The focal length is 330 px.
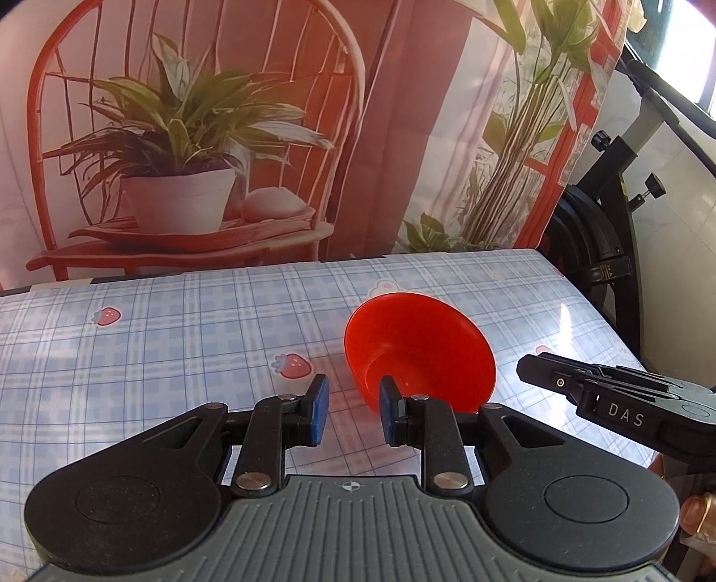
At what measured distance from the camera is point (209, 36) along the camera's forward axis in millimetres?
222

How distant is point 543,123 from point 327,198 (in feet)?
1.243

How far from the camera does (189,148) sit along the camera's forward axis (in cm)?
30.4

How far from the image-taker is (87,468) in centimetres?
5.0

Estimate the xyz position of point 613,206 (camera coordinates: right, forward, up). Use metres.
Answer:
(0.576, 0.552, 0.212)

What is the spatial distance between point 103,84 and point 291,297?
29.8 centimetres

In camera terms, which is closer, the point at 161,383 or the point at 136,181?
the point at 161,383

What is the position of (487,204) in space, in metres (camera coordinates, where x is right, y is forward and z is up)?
(0.236, 0.534, 0.169)

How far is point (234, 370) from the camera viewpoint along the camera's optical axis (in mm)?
239

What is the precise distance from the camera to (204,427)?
0.078 m

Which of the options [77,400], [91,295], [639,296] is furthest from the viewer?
[639,296]

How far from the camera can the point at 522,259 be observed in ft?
1.485

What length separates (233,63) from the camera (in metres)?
0.254

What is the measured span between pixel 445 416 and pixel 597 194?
2.569 feet

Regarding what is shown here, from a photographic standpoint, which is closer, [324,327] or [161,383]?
[161,383]

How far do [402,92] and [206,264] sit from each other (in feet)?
1.076

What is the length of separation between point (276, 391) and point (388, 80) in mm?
345

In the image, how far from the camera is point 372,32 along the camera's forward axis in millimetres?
272

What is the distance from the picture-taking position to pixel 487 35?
0.298 m

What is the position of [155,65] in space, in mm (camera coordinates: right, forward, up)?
(-188, 220, 227)

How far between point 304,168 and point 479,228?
13.68 inches

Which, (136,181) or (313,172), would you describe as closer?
(136,181)

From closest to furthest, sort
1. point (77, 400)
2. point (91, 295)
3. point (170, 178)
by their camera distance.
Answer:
point (77, 400) < point (91, 295) < point (170, 178)
